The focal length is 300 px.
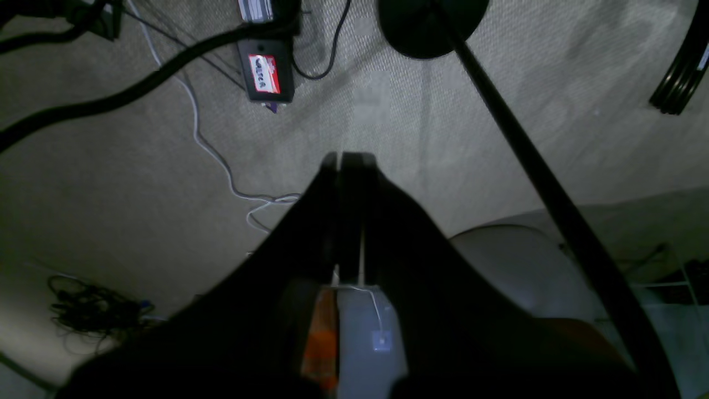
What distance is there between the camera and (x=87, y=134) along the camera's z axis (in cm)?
82.4

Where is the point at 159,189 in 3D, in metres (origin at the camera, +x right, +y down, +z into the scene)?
(-0.643, -0.033, 0.989)

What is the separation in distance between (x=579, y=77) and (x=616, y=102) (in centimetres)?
15.7

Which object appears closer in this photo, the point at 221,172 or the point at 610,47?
the point at 610,47

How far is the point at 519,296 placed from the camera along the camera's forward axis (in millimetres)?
993

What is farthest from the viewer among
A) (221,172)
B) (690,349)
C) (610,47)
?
(690,349)

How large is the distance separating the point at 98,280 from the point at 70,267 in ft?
0.431

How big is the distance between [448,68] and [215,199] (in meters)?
0.822

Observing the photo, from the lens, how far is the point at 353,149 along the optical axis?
2.855 feet

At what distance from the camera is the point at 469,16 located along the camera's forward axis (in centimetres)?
58.2

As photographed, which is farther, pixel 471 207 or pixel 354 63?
pixel 471 207

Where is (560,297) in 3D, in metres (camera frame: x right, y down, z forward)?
(0.676, 0.323, 0.997)

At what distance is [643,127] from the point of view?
0.834 meters

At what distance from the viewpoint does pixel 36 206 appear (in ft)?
3.343

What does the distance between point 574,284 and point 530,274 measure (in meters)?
0.150

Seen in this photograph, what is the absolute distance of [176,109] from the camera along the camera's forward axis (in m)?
0.778

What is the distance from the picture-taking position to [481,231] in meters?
1.174
